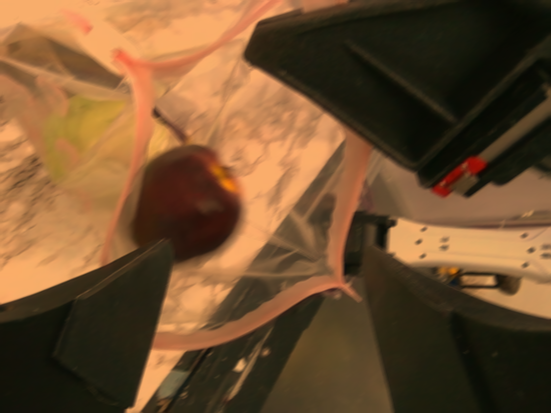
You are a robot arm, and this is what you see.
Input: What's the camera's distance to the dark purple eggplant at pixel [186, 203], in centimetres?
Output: 19.1
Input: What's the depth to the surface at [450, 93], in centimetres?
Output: 12.0
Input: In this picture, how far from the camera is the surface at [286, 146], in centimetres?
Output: 54.3
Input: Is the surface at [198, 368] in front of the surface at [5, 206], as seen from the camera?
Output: no
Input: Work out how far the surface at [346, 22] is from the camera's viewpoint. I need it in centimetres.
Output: 11.2
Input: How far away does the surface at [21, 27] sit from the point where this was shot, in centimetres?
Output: 31.6
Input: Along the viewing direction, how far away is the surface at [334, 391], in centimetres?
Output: 56.8
